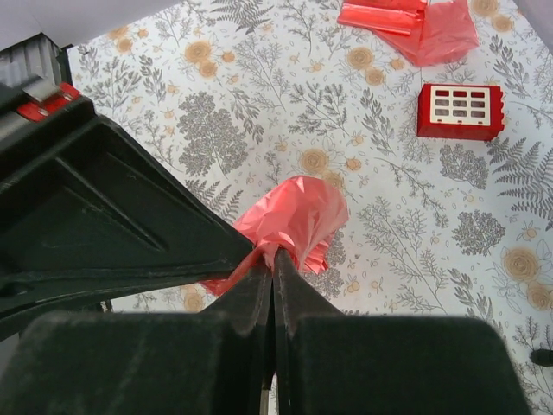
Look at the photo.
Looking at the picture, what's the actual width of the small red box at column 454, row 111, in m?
0.068m

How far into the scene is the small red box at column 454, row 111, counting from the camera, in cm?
43.7cm

